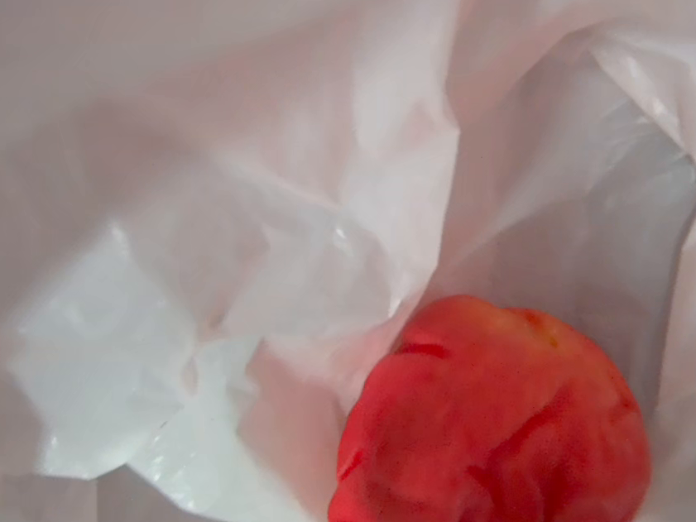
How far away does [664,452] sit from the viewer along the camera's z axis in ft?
0.430

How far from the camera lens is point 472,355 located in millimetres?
117

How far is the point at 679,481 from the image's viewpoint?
0.423 ft

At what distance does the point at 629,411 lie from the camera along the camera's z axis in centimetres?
11.3

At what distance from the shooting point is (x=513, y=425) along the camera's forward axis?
109 mm

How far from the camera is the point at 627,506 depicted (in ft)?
0.355
